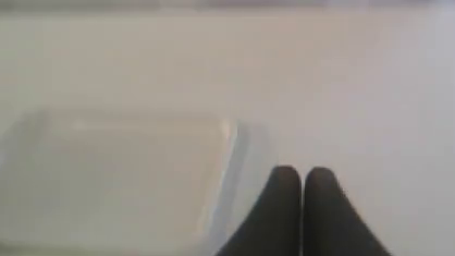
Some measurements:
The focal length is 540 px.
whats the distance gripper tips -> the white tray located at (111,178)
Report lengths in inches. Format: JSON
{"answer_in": 17.4}

